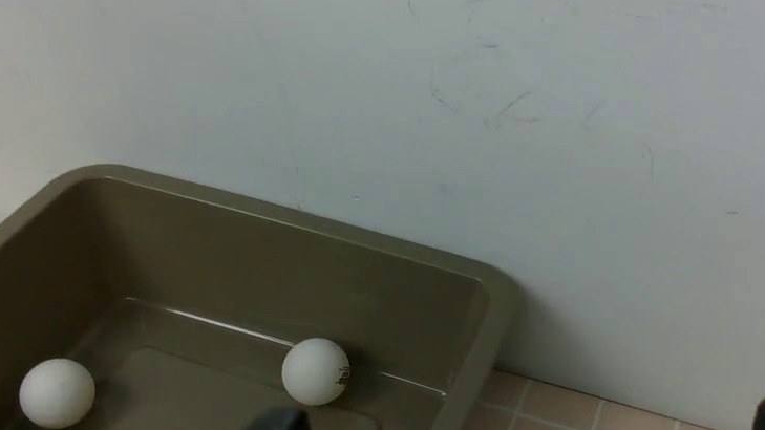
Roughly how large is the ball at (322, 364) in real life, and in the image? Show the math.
Physical size: about 4.0 cm
Endpoints: (291, 396), (339, 347)
Apparent size = sqrt((339 - 291)^2 + (396 - 347)^2) = 69 px
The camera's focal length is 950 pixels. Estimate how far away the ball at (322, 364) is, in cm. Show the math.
Distance = focal length * physical size / apparent size = 950 * 4.0 / 69 = 55.1 cm
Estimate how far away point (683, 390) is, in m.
0.58
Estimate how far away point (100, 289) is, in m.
0.63
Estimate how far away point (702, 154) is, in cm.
47.0
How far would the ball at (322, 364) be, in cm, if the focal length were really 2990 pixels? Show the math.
Distance = focal length * physical size / apparent size = 2990 * 4.0 / 69 = 173.3 cm
